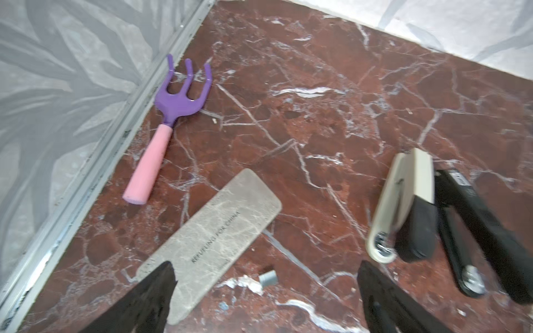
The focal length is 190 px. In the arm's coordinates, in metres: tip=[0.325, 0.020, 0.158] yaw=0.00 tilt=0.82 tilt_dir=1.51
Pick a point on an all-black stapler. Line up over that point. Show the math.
All-black stapler: pixel (448, 179)
Going straight down, the gripper lands at: (255, 253)
Offset right in the picture ≈ 0.256 m
Offset up in the picture ≈ 0.084 m
Picture right, in the arm's axes = (cos(yaw), sin(yaw)) = (cos(0.00), sin(0.00)) = (1.000, 0.000)
Picture up, in the arm's axes = (-sin(yaw), cos(yaw)) = (0.000, 1.000)
Move = offset right × picture right + offset up × picture up = 0.256 × (1.000, 0.000) + 0.084 × (0.000, 1.000) = (0.256, 0.084) m
Goal = tip + move = (0.325, 0.020) + (0.256, 0.084) = (0.581, 0.104) m
Length of the move = √(0.256² + 0.084²) = 0.269 m
Lined up to begin with (within 0.02 m)? 0.269 ≥ 0.02, so no
